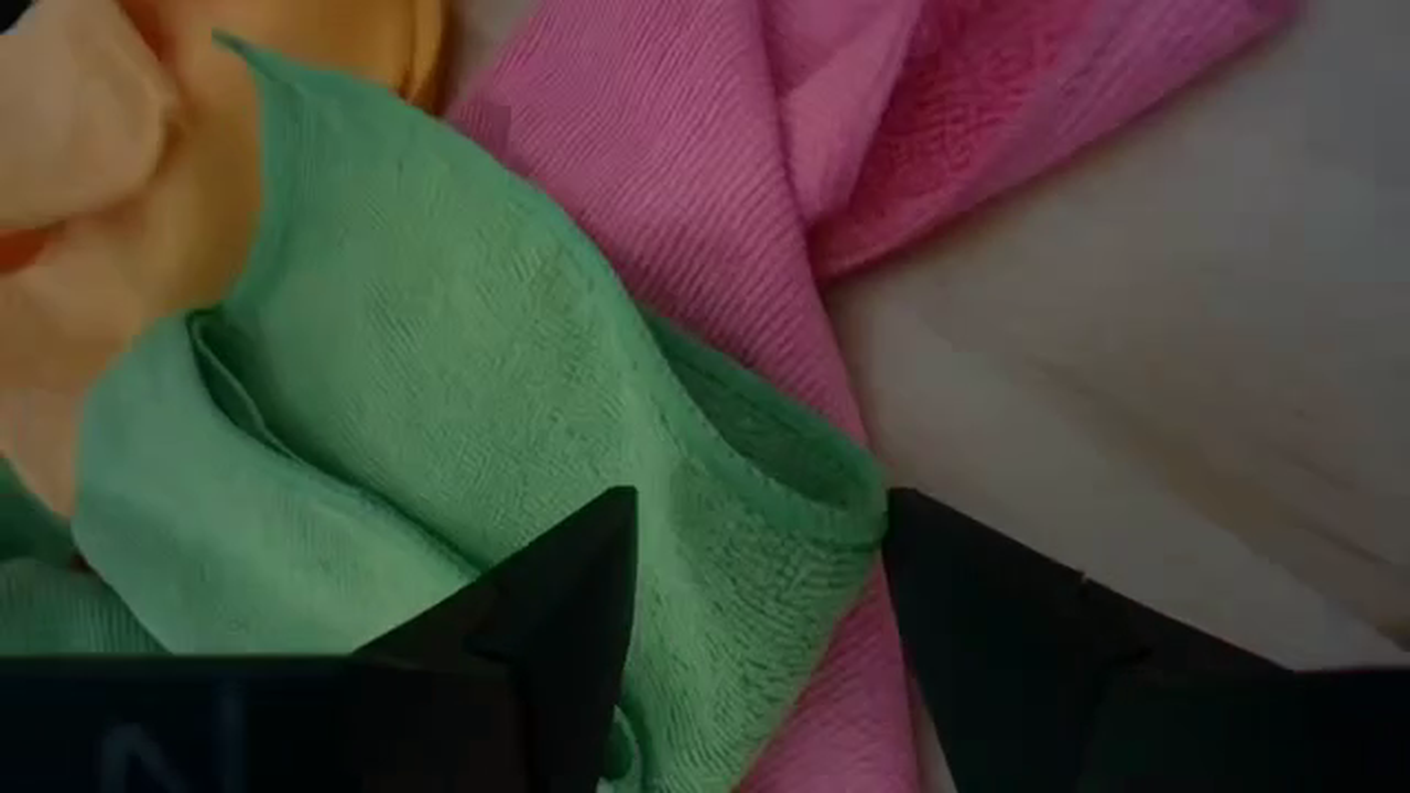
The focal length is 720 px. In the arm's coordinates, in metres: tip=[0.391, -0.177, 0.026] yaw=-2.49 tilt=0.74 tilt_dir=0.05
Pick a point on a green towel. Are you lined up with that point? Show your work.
Green towel: pixel (349, 428)
Spot straight below the gripper: (782, 525)
Error right in the picture ~ -0.110 m
Error up in the picture ~ 0.015 m
Picture right, in the arm's axes = (cos(yaw), sin(yaw)) = (cos(-2.49), sin(-2.49)) = (-0.795, -0.606)
Picture up, in the arm's axes = (-sin(yaw), cos(yaw)) = (0.606, -0.795)
Move = error right * picture right + error up * picture up = -0.110 * (-0.795, -0.606) + 0.015 * (0.606, -0.795) = (0.097, 0.055) m
Goal = tip + move = (0.391, -0.177) + (0.097, 0.055) = (0.488, -0.122) m
Length of the move = sqrt(0.097**2 + 0.055**2) = 0.112 m
Lined up (within 0.02 m)? 0.112 >= 0.02, so no
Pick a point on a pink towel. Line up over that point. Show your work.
Pink towel: pixel (756, 135)
Spot straight below the gripper: (782, 525)
Error right in the picture ~ -0.008 m
Error up in the picture ~ 0.067 m
Picture right, in the arm's axes = (cos(yaw), sin(yaw)) = (cos(-2.49), sin(-2.49)) = (-0.795, -0.606)
Picture up, in the arm's axes = (-sin(yaw), cos(yaw)) = (0.606, -0.795)
Move = error right * picture right + error up * picture up = -0.008 * (-0.795, -0.606) + 0.067 * (0.606, -0.795) = (0.047, -0.048) m
Goal = tip + move = (0.391, -0.177) + (0.047, -0.048) = (0.438, -0.225) m
Length of the move = sqrt(0.047**2 + (-0.048)**2) = 0.067 m
Lined up to begin with (within 0.02 m)? 0.067 >= 0.02, so no
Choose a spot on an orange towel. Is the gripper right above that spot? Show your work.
Orange towel: pixel (139, 254)
Spot straight below the gripper: (782, 525)
Error right in the picture ~ -0.197 m
Error up in the picture ~ 0.066 m
Picture right, in the arm's axes = (cos(yaw), sin(yaw)) = (cos(-2.49), sin(-2.49)) = (-0.795, -0.606)
Picture up, in the arm's axes = (-sin(yaw), cos(yaw)) = (0.606, -0.795)
Move = error right * picture right + error up * picture up = -0.197 * (-0.795, -0.606) + 0.066 * (0.606, -0.795) = (0.197, 0.067) m
Goal = tip + move = (0.391, -0.177) + (0.197, 0.067) = (0.588, -0.110) m
Length of the move = sqrt(0.197**2 + 0.067**2) = 0.208 m
Lined up (within 0.02 m)? 0.208 >= 0.02, so no
